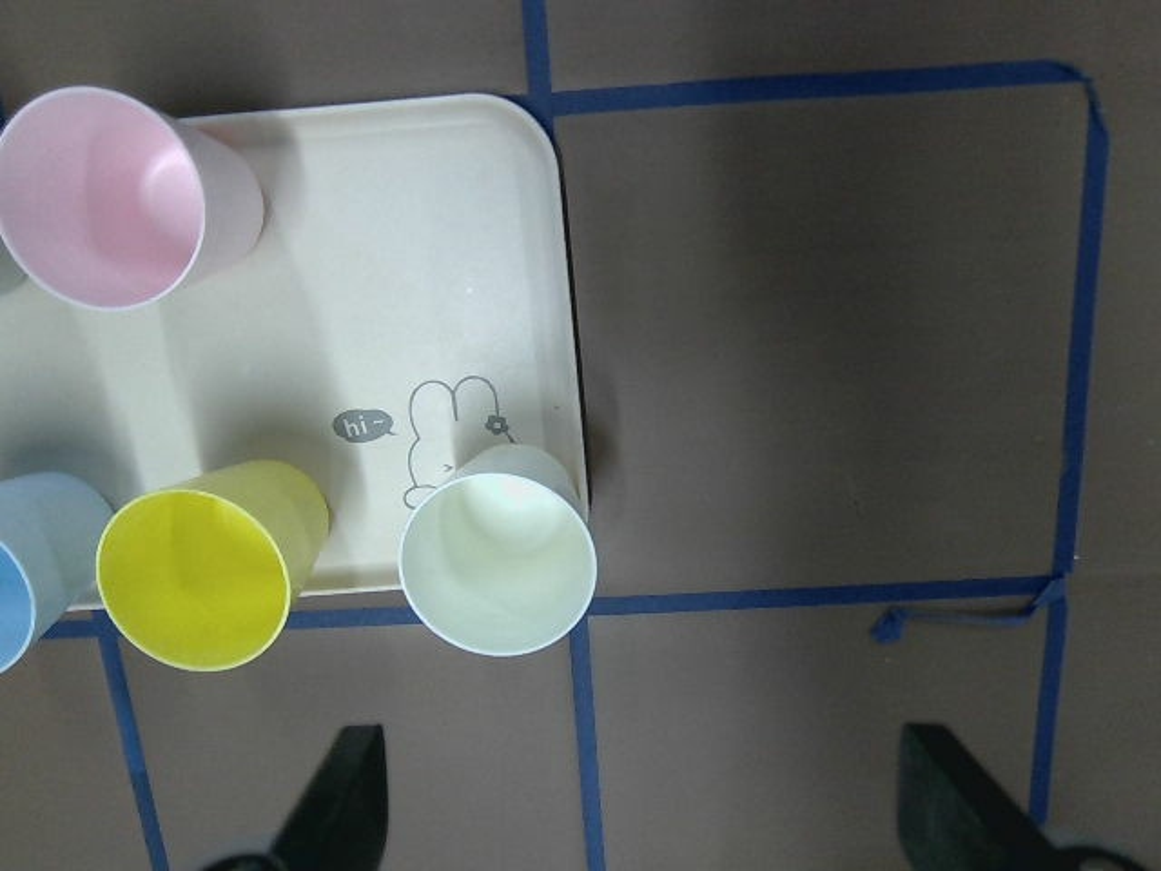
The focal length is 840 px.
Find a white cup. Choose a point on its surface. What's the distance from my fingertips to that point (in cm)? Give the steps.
Where the fingertips would meet: pixel (650, 741), depth: about 16.0 cm
White cup: pixel (497, 554), depth: about 40.7 cm
Forward = object depth - fingertip depth = 40.7 - 16.0 = 24.7 cm
Right of the fingertips: about -5.5 cm
Down from the fingertips: about -0.2 cm
Straight-line distance = sqrt(forward^2 + right^2 + down^2) = sqrt(24.7^2 + (-5.5)^2 + (-0.2)^2) = 25.3 cm
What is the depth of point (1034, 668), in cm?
42.9
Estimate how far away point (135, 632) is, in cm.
33.4
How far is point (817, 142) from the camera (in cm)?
36.5
